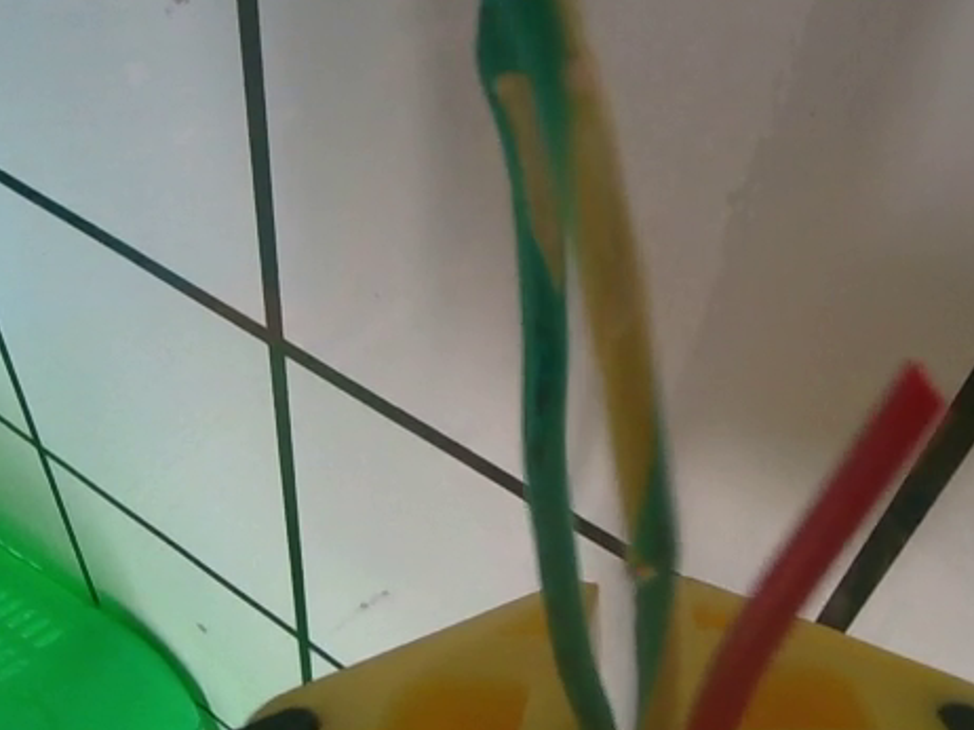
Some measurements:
- In end-effector terms, how much left/right and up/down until the tool tip points at the green basket at (x=62, y=716)?
- 6.3 inches to the left and 5.5 inches down.
